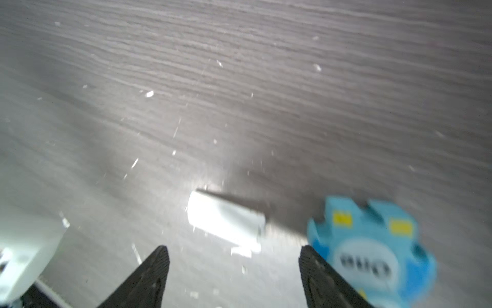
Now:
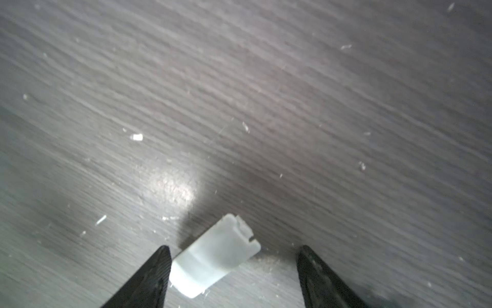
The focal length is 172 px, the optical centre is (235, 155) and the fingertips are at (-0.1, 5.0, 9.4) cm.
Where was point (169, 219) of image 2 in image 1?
[177, 153]
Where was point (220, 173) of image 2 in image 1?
[207, 106]
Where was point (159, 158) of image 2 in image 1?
[165, 105]
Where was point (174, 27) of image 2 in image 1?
[162, 7]
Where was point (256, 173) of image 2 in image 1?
[233, 98]
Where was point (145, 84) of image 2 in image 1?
[150, 54]
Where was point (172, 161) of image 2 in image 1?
[174, 105]
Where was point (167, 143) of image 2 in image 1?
[169, 92]
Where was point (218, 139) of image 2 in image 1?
[202, 79]
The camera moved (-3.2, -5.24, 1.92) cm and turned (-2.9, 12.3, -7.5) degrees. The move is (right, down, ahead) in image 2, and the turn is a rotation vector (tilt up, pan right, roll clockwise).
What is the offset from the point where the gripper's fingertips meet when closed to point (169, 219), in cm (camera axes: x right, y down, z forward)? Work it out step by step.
Match in image 1: (177, 153)
Lens distortion: small
Without the rotation = (177, 153) rotated by (2.9, -12.3, 7.5) degrees = (133, 133)
Shift in y = 133 - 219 = -86 px
Pixels from centre = 133 - 155 = -22 px
Depth = (focal length * move down - pixels from centre * move ahead) / shift = (172 * (-5.24) - (-22) * 1.92) / (-86) = (-901.28 - (-42.24)) / (-86) = -859.04 / (-86) = 10.0 cm
Right of the camera: about -3.8 cm
Down from the camera: about 3.5 cm
Offset = (right, down, depth) - fingertips = (-3.8, 3.5, 10.0) - (-0.1, 5.0, 9.4) = (-3.7, -1.5, 0.6) cm
Is that point where the fingertips would close? maybe
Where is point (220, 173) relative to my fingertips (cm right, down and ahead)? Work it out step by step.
Match in image 1: (207, 106)
Lens distortion: small
Without the rotation = (207, 106) rotated by (2.9, -12.3, 7.5) degrees = (174, 87)
Shift in y = 87 - 173 = -86 px
Pixels from centre = 87 - 155 = -68 px
Depth = (focal length * move down - pixels from centre * move ahead) / shift = (172 * (-5.24) - (-68) * 1.92) / (-86) = (-901.28 - (-130.56)) / (-86) = -770.72 / (-86) = 9.0 cm
Right of the camera = (x - centre x) * depth / focal length = (220 - 235) * 9.0 / 172 = -0.8 cm
Down from the camera = (y - centre y) * depth / focal length = (173 - 155) * 9.0 / 172 = 0.9 cm
Offset = (right, down, depth) - fingertips = (-0.8, 0.9, 9.0) - (-0.1, 5.0, 9.4) = (-0.7, -4.1, -0.4) cm
Is that point where the fingertips would close? no
